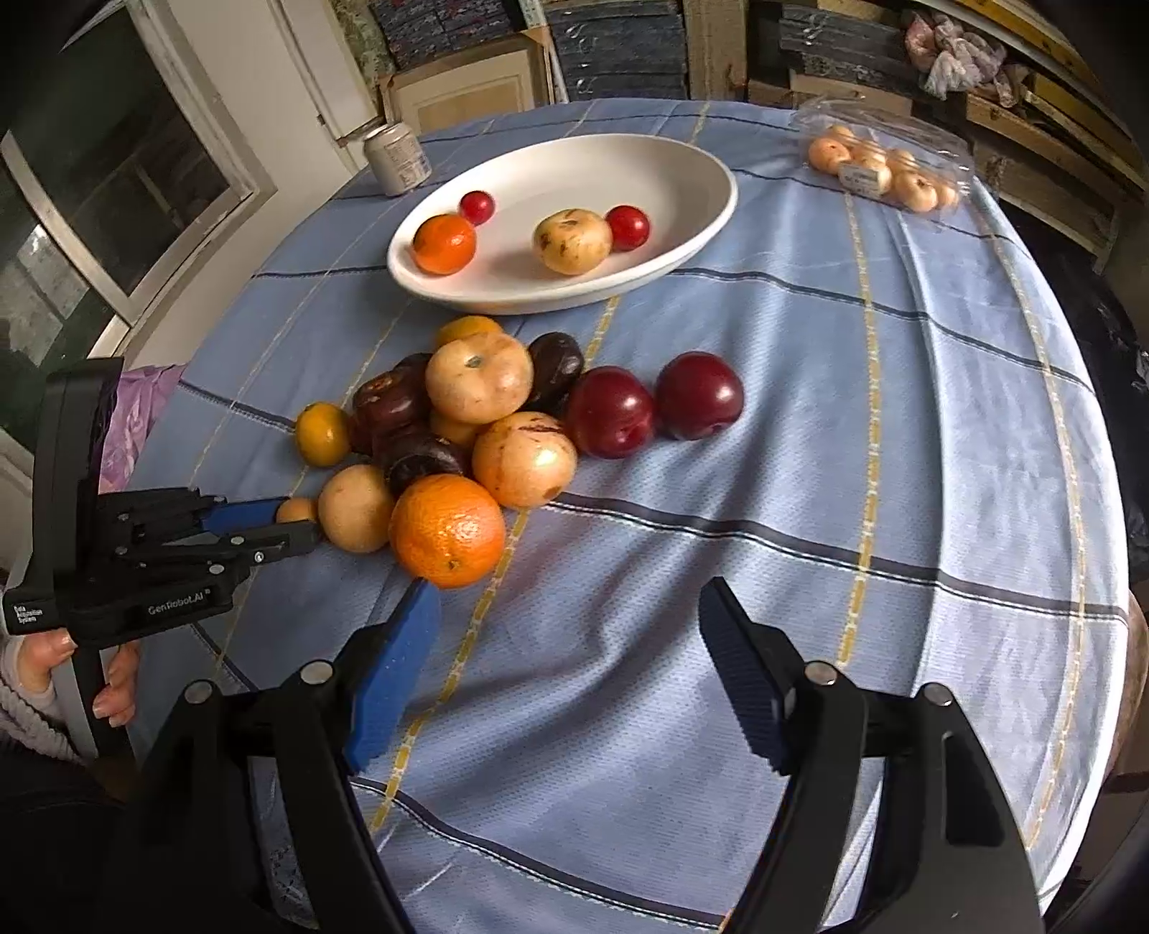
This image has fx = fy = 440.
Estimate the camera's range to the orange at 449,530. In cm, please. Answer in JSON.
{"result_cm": 15.9}

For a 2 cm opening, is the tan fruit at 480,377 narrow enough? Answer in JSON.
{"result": false}

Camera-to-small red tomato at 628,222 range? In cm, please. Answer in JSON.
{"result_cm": 23.7}

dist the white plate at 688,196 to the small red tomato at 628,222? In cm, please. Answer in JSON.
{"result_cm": 8.1}

